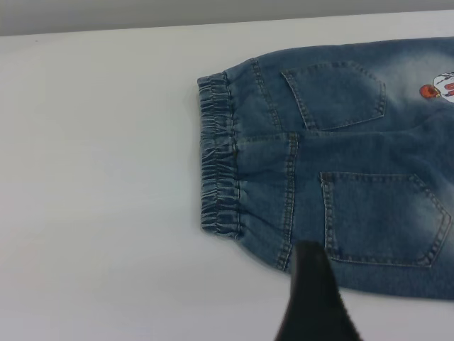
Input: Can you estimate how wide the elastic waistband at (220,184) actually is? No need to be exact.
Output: 4 centimetres
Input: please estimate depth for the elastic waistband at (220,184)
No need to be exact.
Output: 51 centimetres
